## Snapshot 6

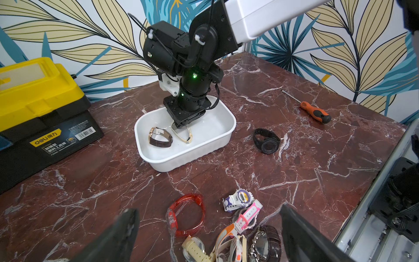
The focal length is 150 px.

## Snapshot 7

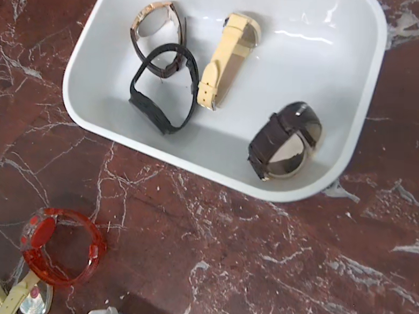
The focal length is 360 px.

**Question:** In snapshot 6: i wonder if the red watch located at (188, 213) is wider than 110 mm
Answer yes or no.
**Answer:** No

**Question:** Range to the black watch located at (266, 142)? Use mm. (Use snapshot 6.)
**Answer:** 369 mm

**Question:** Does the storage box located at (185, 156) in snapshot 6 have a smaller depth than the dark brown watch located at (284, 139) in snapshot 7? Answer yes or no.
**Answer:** No

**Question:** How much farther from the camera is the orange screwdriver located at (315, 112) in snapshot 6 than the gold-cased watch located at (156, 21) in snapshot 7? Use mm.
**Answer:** 93 mm

